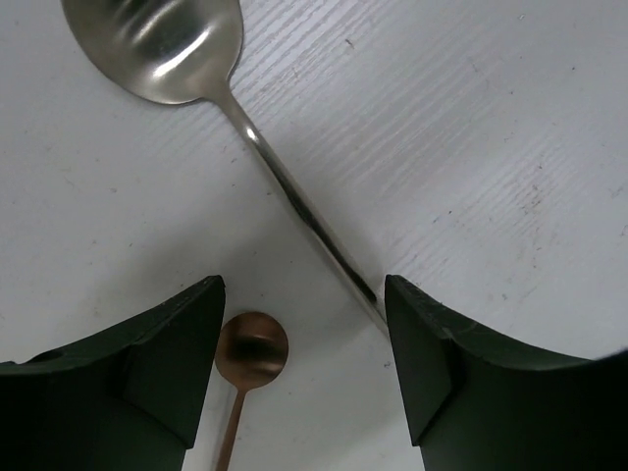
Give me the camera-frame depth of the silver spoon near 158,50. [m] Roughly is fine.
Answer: Roughly 0.12 metres
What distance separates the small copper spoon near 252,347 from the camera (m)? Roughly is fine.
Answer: Roughly 0.15 metres
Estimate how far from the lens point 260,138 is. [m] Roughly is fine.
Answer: Roughly 0.14 metres
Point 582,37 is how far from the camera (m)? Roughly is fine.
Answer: Roughly 0.14 metres
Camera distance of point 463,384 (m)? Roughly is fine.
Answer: Roughly 0.07 metres
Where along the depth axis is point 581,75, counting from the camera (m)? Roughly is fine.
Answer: Roughly 0.14 metres
